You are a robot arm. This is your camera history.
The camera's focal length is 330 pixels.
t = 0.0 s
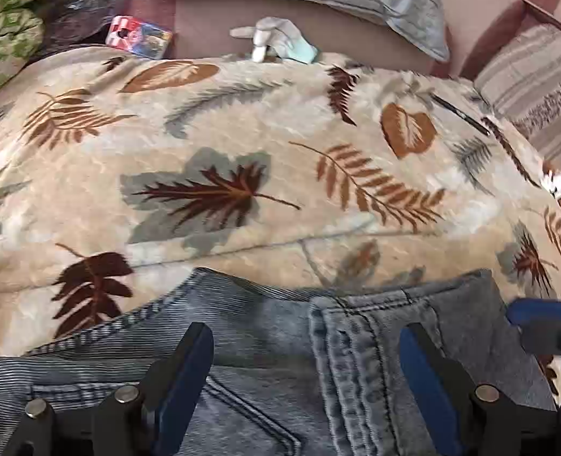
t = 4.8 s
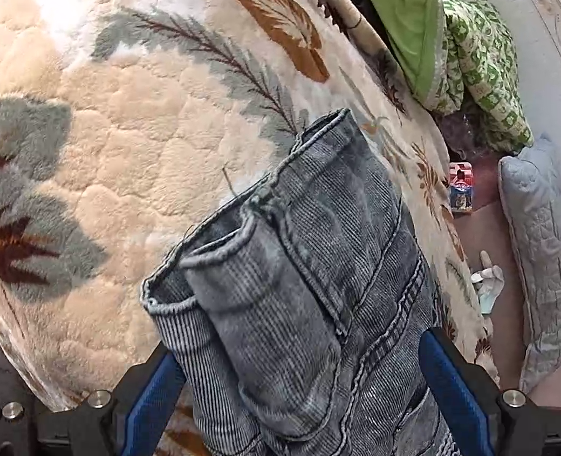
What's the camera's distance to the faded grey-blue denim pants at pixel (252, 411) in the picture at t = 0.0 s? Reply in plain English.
The distance between the lens and the faded grey-blue denim pants at pixel (252, 411) in the picture at t = 0.0 s is 5.9 inches.
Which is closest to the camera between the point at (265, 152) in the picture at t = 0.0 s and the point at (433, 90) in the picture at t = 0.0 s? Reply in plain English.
Of the point at (265, 152) in the picture at t = 0.0 s and the point at (433, 90) in the picture at t = 0.0 s, the lower depth value goes to the point at (265, 152) in the picture at t = 0.0 s.
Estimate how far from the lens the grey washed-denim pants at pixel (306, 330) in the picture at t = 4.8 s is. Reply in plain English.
The depth of the grey washed-denim pants at pixel (306, 330) in the picture at t = 4.8 s is 4.1 inches.
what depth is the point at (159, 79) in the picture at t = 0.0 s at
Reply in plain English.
The point at (159, 79) in the picture at t = 0.0 s lies at roughly 17.2 inches from the camera.
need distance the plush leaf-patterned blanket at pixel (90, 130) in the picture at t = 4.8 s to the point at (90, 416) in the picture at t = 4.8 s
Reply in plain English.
A string stretched from the plush leaf-patterned blanket at pixel (90, 130) in the picture at t = 4.8 s to the point at (90, 416) in the picture at t = 4.8 s would measure 4.2 inches.
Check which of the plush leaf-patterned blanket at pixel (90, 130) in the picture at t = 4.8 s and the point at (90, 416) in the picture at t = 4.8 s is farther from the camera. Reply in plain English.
Ranking the plush leaf-patterned blanket at pixel (90, 130) in the picture at t = 4.8 s and the point at (90, 416) in the picture at t = 4.8 s by depth, the farther comes out as the plush leaf-patterned blanket at pixel (90, 130) in the picture at t = 4.8 s.
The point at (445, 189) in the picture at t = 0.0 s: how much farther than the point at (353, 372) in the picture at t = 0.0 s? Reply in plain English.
Seen from the camera, the point at (445, 189) in the picture at t = 0.0 s lies further off than the point at (353, 372) in the picture at t = 0.0 s by about 8.2 inches.
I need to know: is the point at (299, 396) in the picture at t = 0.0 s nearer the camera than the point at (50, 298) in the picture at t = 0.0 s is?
Yes.
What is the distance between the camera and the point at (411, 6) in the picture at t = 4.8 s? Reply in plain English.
The point at (411, 6) in the picture at t = 4.8 s appears at a camera distance of 17.1 inches.
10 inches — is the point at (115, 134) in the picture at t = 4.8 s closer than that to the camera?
Yes.
